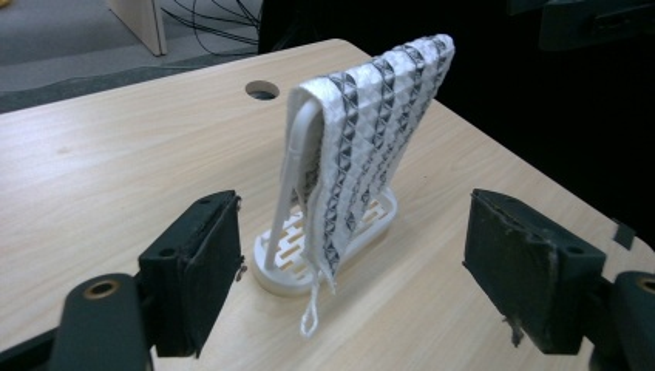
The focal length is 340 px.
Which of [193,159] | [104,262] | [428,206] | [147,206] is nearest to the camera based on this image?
[104,262]

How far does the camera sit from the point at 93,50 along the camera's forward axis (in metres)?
1.46

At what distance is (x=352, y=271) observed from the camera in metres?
0.32

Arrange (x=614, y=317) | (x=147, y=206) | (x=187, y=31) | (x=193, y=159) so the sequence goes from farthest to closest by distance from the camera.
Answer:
1. (x=187, y=31)
2. (x=193, y=159)
3. (x=147, y=206)
4. (x=614, y=317)

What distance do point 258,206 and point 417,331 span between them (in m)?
0.19

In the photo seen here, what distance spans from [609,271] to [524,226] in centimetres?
42.3

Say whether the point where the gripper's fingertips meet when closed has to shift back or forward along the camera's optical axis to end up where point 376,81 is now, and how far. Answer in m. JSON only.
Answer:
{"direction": "forward", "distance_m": 0.063}

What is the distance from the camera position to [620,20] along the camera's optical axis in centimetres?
15.5

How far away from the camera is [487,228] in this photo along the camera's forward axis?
3.49 inches

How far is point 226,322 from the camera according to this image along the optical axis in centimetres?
26.4

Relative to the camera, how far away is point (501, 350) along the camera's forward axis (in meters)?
0.29

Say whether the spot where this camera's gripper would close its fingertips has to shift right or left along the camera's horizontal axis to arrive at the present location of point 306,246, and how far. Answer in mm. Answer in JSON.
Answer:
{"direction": "left", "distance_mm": 23}

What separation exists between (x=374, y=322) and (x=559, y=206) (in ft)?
1.07

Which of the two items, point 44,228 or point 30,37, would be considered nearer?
point 44,228

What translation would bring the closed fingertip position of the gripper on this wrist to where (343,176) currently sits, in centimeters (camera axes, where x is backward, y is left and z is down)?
(-8.0, 0.0, -1.2)

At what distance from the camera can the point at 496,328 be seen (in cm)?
30.7

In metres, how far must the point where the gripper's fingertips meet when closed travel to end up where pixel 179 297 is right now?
0.07

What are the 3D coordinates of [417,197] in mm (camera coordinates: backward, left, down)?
(-408, -110, 14)

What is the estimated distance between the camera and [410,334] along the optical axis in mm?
288

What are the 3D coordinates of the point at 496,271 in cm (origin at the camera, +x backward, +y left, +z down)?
(-8.5, -4.3, 2.2)

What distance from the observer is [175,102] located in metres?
0.43

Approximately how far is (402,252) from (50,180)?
34.8 cm

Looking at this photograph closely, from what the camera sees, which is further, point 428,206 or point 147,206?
point 428,206

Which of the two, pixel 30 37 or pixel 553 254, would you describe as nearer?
pixel 553 254

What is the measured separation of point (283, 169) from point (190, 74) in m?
0.37

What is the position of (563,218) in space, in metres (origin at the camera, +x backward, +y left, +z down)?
(-0.431, -0.305, 0.043)

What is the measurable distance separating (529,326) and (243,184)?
1.044ft
